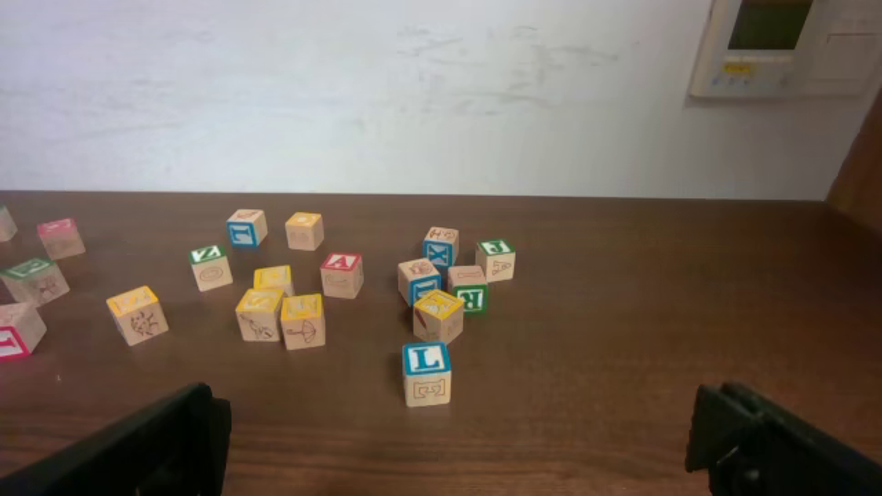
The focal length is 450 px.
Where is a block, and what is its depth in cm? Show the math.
Position in the image: (427, 358)
Edges: (425, 344), (429, 406)
Apparent size = sqrt((429 - 425)^2 + (406 - 344)^2) = 62 px
True size ≈ 4.2 cm
Depth = focal length * true size / apparent size = 450 * 4.2 / 62 = 30.5 cm
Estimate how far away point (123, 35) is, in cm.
52.9
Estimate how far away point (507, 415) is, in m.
0.302
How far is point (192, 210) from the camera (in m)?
0.575
